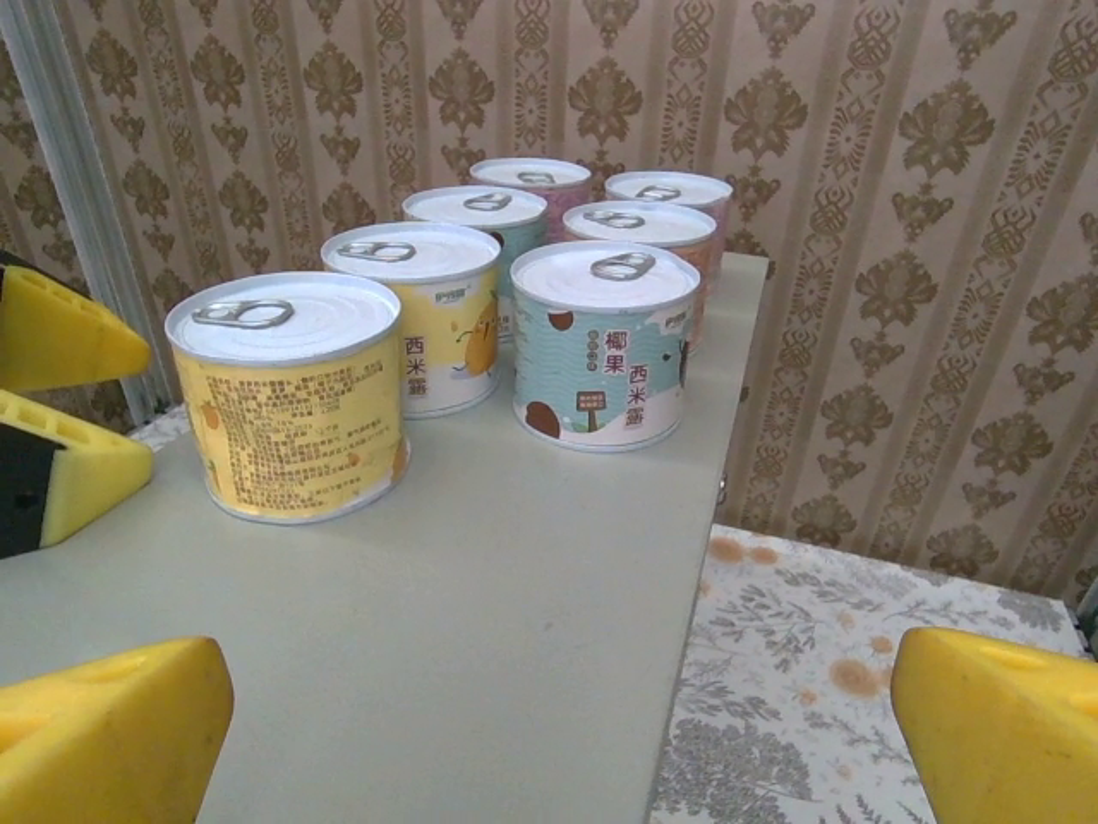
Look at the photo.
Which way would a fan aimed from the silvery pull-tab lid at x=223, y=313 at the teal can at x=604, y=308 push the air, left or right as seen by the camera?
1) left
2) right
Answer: 2
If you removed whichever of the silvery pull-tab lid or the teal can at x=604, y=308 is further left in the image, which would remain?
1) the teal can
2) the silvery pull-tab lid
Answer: 1
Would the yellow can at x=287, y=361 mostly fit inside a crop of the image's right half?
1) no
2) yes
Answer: 1
